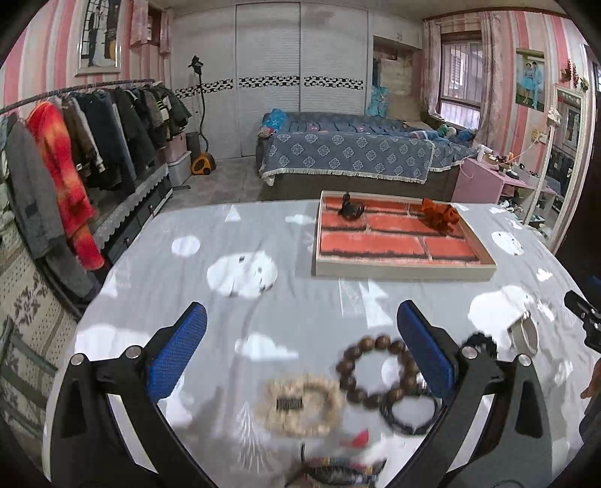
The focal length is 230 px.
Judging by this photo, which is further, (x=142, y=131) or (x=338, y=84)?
(x=338, y=84)

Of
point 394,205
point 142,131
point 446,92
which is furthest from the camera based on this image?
point 446,92

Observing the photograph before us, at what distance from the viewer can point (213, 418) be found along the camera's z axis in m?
0.17

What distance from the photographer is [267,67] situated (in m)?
2.63

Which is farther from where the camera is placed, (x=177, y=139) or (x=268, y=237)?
(x=177, y=139)

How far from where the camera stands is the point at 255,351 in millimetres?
245

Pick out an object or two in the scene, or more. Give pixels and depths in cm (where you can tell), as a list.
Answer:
- wooden bead bracelet (378, 368)
- brick-patterned tray (398, 271): 32.4 cm

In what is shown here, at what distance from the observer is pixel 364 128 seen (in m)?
2.64

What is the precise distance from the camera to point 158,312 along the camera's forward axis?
0.905 feet

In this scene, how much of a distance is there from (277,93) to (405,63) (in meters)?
2.21

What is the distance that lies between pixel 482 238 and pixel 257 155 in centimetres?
283.6

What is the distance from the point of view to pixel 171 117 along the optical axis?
1850 millimetres

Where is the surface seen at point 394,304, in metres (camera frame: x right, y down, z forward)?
(0.133, 0.092, 0.299)

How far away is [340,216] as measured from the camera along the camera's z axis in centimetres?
49.3

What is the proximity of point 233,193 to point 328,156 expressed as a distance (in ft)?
4.03

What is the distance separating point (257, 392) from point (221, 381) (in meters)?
0.04

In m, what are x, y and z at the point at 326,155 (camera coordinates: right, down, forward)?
(0.184, -0.575, 1.525)

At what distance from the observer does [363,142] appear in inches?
58.81
